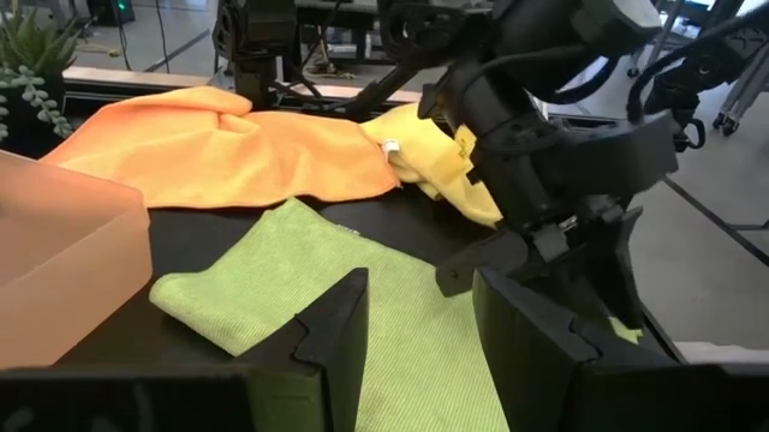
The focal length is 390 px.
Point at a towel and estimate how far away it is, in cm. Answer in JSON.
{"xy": [177, 143], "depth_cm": 38.9}
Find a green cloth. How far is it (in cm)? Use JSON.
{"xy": [428, 385], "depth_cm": 23.2}
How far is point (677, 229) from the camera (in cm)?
193.2
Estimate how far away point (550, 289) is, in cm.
24.7
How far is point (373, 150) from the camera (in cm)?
42.7
